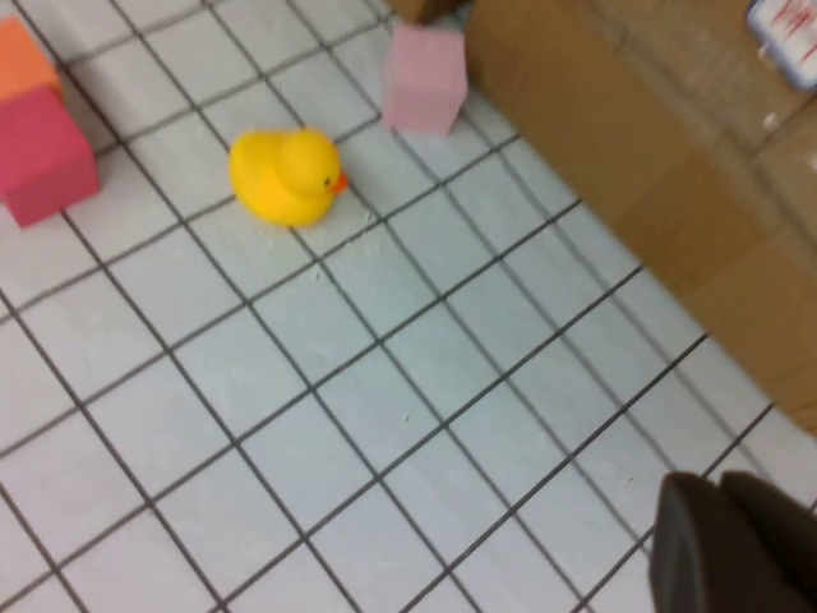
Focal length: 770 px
In this picture, how far from the camera is the yellow rubber duck at (287, 178)?
Maybe 0.338 m.
need width of the pink cube at (424, 73)
Close to 0.041 m.
The pink cube at (424, 73) — depth?
0.372 m.
How wide must the gripper open to fit around the yellow rubber duck at (287, 178)?
About 0.051 m, judging by the image.
